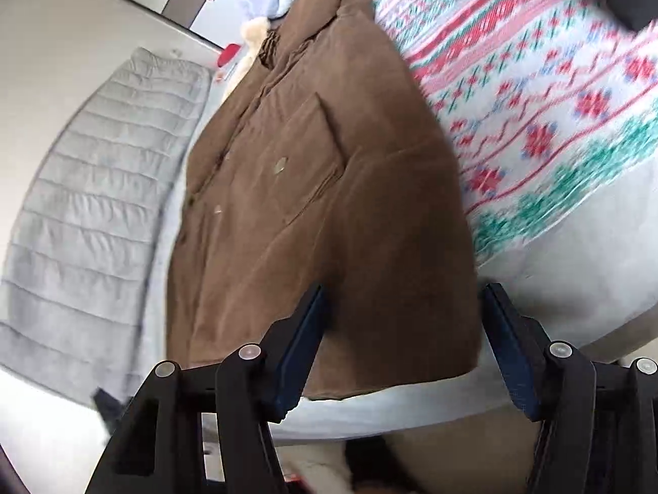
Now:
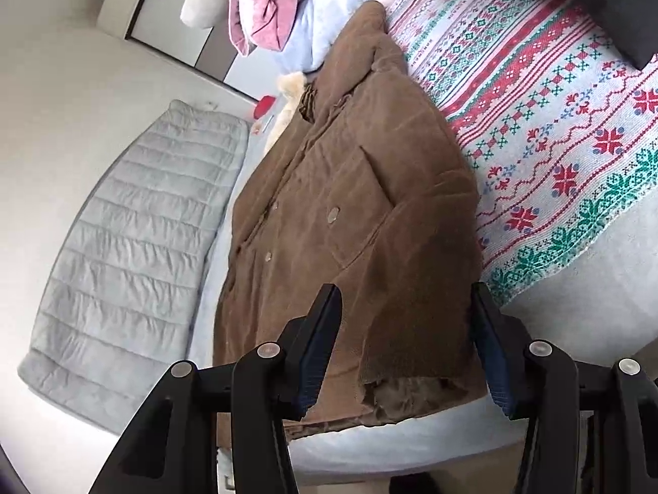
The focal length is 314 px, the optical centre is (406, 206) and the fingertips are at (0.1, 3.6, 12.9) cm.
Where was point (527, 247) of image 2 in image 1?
[490, 212]
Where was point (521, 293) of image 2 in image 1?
[483, 265]
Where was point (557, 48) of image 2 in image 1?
[541, 2]
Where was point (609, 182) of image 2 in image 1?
[589, 150]
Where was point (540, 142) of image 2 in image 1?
[512, 97]
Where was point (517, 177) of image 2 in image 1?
[483, 133]
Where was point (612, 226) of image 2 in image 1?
[589, 200]
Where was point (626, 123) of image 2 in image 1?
[614, 88]
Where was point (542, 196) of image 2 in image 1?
[510, 157]
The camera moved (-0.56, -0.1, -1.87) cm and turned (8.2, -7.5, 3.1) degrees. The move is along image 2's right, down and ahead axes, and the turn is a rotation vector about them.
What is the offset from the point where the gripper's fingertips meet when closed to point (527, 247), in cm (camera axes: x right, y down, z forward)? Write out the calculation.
Same point in image 1: (490, 212)
Lens distortion: too large to triangulate
Estimated depth ≈ 13.7 cm
Right of the camera ≈ 5.6 cm
Down from the camera ≈ 1.9 cm
Offset = (right, down, depth) - fingertips = (5.6, 1.9, 13.7) - (0.1, 3.6, 12.9) = (5.5, -1.7, 0.8) cm
Between the fingers? no
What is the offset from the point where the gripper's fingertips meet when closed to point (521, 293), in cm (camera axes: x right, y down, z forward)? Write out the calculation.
Same point in image 1: (483, 265)
Lens distortion: too large to triangulate
Estimated depth ≈ 13.2 cm
Right of the camera ≈ 5.2 cm
Down from the camera ≈ 3.9 cm
Offset = (right, down, depth) - fingertips = (5.2, 3.9, 13.2) - (0.1, 3.6, 12.9) = (5.1, 0.3, 0.3) cm
Between the fingers? no
